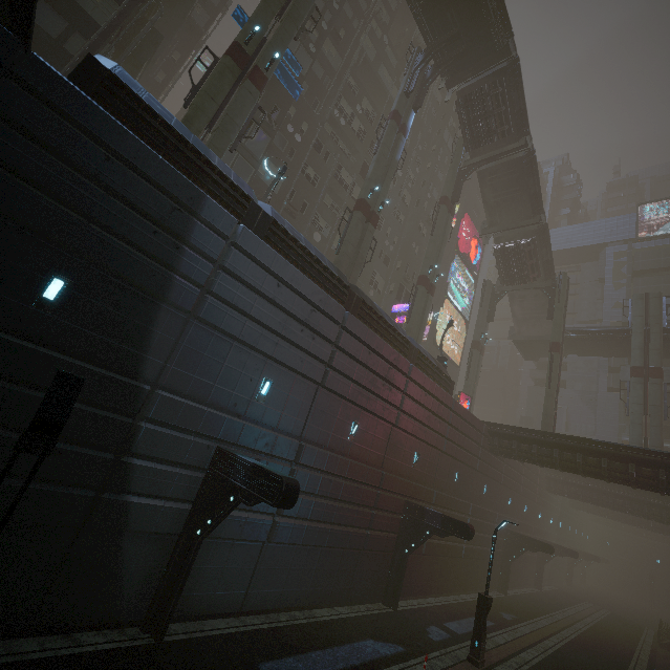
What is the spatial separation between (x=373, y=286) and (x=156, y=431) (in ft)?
92.6

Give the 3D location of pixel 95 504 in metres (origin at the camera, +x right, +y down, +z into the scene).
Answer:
(-6.08, 4.32, 8.52)

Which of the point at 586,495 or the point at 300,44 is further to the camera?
the point at 586,495

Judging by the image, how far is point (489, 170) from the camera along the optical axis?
32.6 meters

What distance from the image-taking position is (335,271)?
15722 mm

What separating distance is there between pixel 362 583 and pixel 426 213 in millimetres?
36566

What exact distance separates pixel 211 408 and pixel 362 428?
7727 millimetres

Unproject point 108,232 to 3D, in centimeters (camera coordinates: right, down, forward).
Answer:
(-593, -270, 878)

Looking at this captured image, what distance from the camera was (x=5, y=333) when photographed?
24.9 ft

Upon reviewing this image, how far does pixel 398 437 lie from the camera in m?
18.4

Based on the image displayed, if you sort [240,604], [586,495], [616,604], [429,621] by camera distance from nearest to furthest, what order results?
1. [240,604]
2. [429,621]
3. [586,495]
4. [616,604]

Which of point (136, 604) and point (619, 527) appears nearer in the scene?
point (136, 604)

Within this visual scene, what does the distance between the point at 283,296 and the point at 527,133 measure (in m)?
29.2

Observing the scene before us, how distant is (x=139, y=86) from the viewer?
10.2 meters

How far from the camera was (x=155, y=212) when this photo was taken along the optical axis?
9456 millimetres

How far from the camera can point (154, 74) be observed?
31.2 m

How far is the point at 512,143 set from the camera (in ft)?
97.2

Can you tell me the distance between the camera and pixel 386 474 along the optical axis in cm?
1715

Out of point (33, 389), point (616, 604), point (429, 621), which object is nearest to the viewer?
point (33, 389)

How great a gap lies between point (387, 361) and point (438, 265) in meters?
16.6

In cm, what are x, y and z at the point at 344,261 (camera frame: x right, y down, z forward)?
(60, -471, 2152)

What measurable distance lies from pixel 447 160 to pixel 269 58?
32.9m

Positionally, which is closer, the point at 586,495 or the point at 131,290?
the point at 131,290
